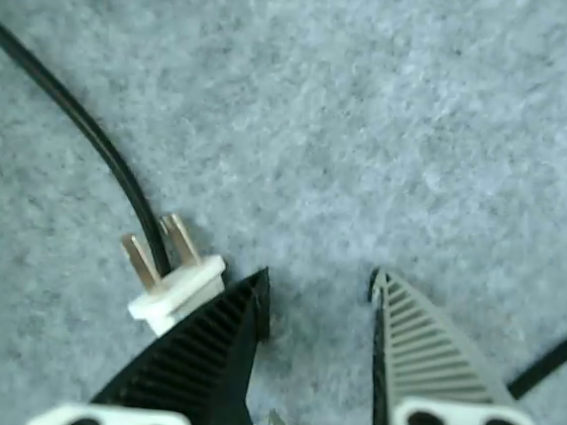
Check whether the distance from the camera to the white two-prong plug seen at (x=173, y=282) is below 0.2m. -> yes
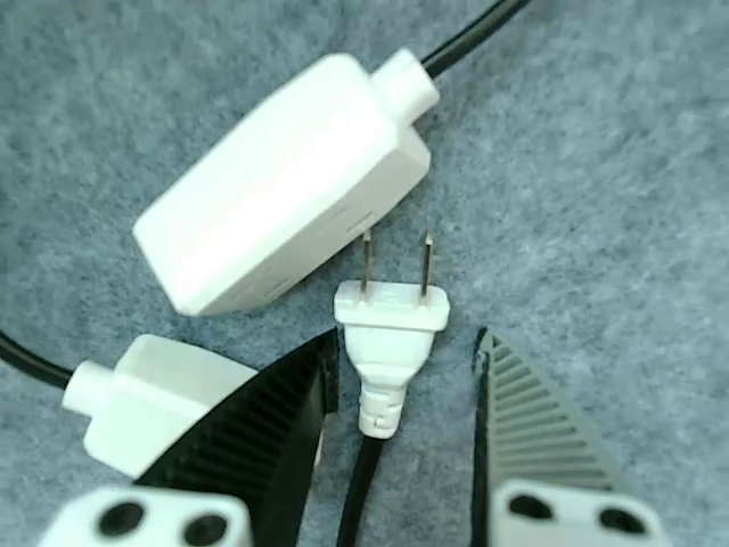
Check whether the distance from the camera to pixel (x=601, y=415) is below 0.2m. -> yes
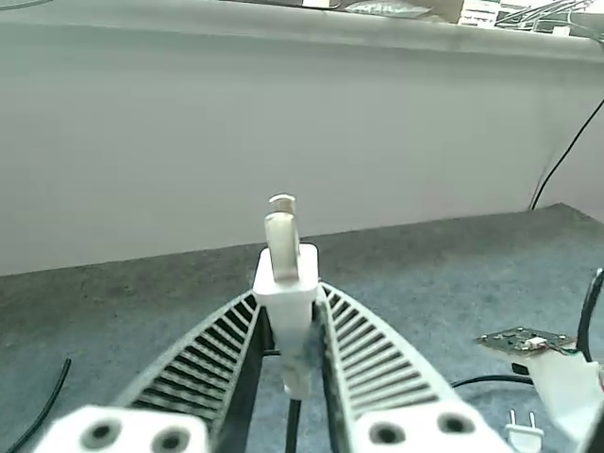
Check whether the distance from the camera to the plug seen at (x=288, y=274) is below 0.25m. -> yes
